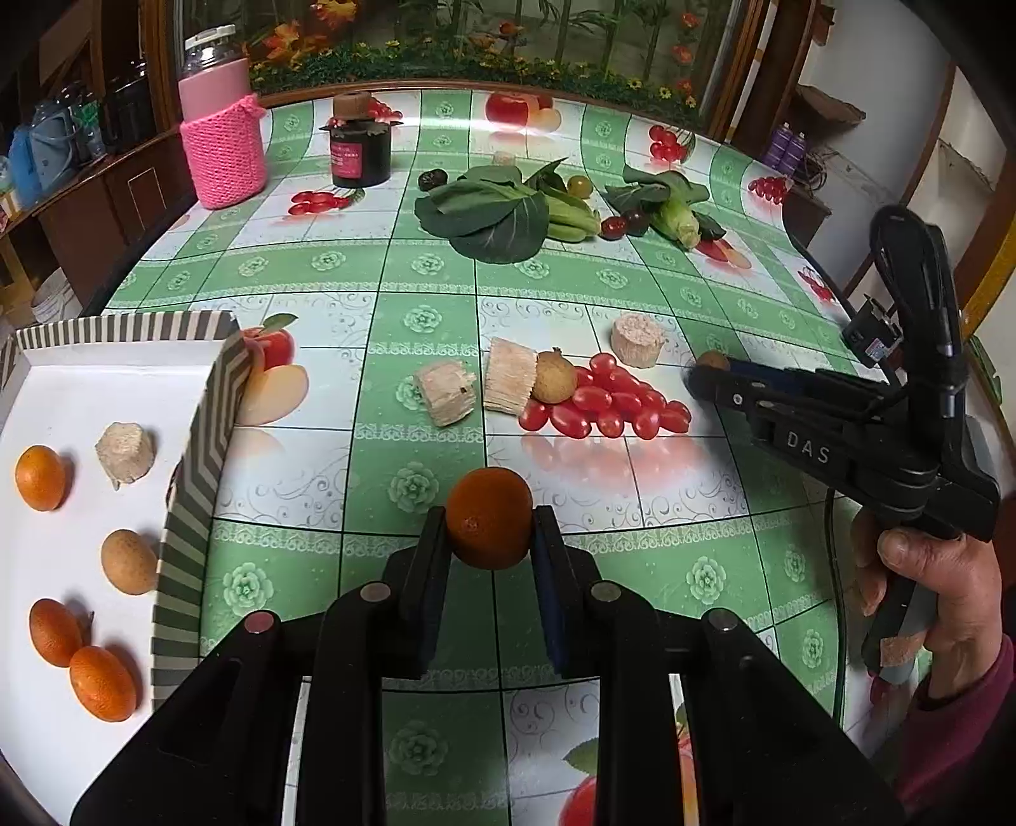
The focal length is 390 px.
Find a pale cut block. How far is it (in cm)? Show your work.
Location: (509, 380)
Endpoints: (505, 412), (515, 343)
Size in the image = √((515 − 505)² + (412 − 343)²) = 70 px
Actual size ≈ 3.1 cm
Distance from the camera = focal length × actual size ÷ size in the image = 390 × 3.1 ÷ 70 = 17.3 cm
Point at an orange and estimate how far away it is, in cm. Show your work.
Location: (488, 511)
Endpoints: (489, 467), (489, 569)
Size in the image = 569 − 467 = 102 px
Actual size ≈ 2.9 cm
Distance from the camera = focal length × actual size ÷ size in the image = 390 × 2.9 ÷ 102 = 11.1 cm
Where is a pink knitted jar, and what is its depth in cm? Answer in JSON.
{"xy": [223, 150], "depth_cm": 22.3}
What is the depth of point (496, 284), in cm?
23.2
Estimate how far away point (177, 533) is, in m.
0.10
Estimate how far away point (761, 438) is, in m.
0.13
